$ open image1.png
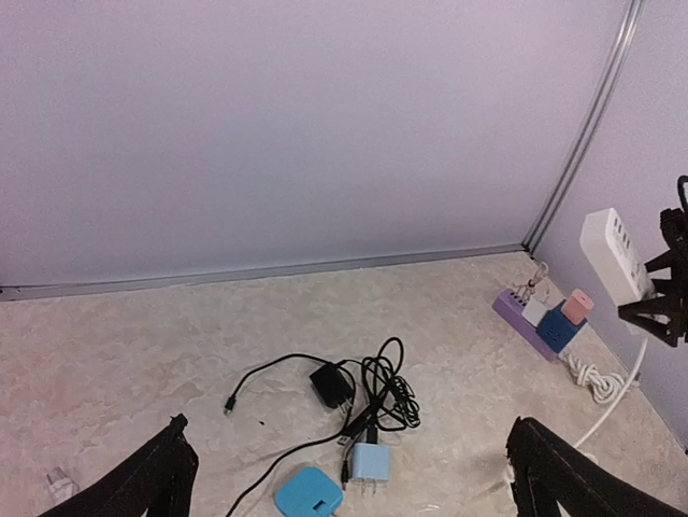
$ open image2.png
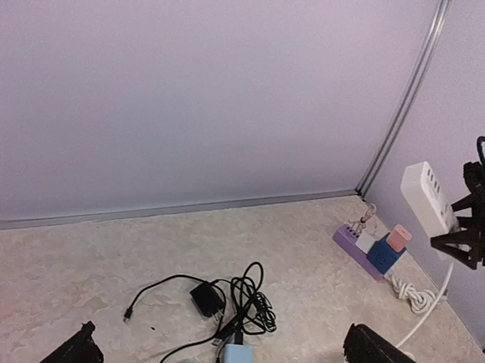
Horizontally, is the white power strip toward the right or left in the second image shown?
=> right
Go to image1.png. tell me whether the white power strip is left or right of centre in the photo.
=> right
